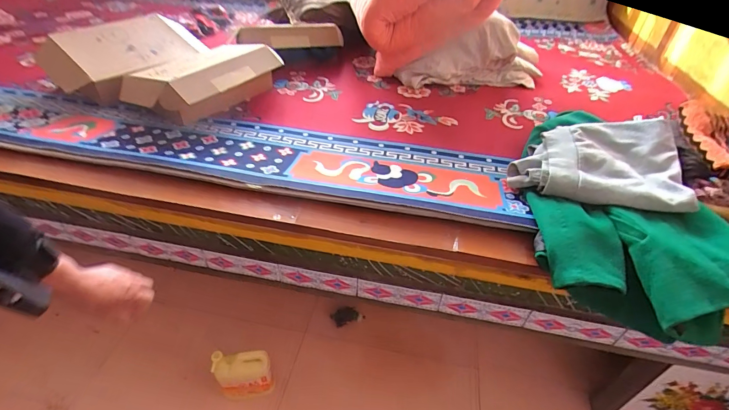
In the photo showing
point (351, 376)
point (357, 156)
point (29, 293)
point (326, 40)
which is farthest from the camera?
point (326, 40)

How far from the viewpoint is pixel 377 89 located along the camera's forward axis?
1.33 m

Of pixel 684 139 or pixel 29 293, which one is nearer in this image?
pixel 29 293

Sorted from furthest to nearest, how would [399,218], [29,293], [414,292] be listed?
1. [414,292]
2. [399,218]
3. [29,293]

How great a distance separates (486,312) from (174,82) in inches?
40.95

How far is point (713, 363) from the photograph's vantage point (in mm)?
810

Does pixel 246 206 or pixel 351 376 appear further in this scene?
pixel 351 376

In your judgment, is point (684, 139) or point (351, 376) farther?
point (351, 376)

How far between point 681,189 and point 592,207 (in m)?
0.17

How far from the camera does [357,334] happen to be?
1.26 m

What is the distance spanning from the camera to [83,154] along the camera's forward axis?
919 millimetres

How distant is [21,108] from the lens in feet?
3.63

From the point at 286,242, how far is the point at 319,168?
217mm

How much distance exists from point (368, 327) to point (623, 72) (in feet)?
4.59

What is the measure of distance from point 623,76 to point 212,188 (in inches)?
61.89

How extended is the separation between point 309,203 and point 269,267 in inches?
8.44

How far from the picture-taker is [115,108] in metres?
1.14

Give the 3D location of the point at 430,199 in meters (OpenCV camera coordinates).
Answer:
(0.148, -0.012, 0.829)

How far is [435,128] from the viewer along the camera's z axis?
1128 mm

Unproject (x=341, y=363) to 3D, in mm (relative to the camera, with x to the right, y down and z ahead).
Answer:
(-77, 526, 1222)

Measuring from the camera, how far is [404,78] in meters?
1.31

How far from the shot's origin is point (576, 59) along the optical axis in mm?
1508

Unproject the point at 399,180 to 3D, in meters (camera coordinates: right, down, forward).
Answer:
(0.086, -0.059, 0.891)
